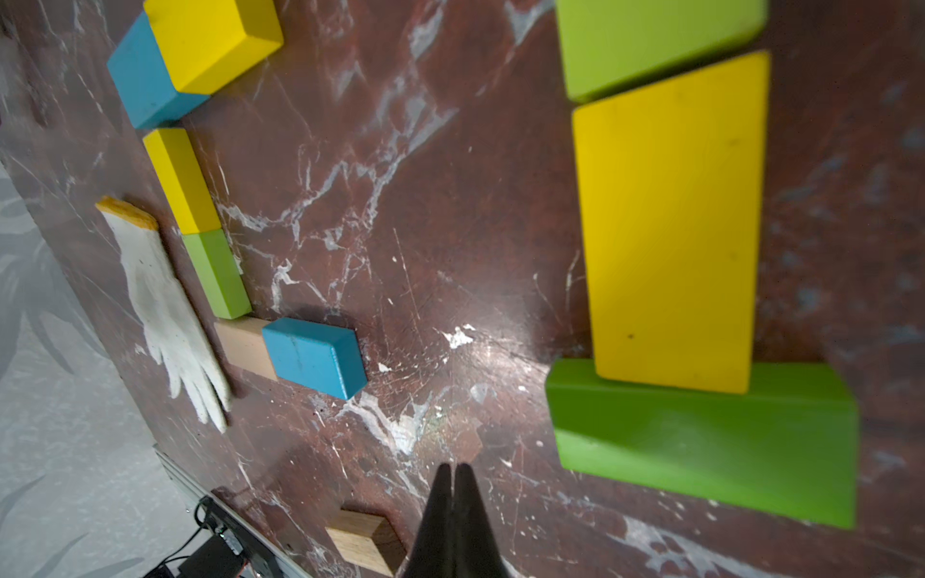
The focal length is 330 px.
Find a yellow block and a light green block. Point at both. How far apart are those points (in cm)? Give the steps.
Yellow block: pixel (669, 143), depth ≈ 6.1 cm
Light green block: pixel (624, 41), depth ≈ 5.9 cm
Gap in the image plane ≈ 1.9 cm
Depth gap = 6.1 - 5.9 = 0.2 cm
Distance = √(gap in the image plane² + depth gap²) = √(1.9² + 0.2²) = 1.9 cm
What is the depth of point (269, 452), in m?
0.286
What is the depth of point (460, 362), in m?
0.129
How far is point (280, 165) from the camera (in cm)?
14.4
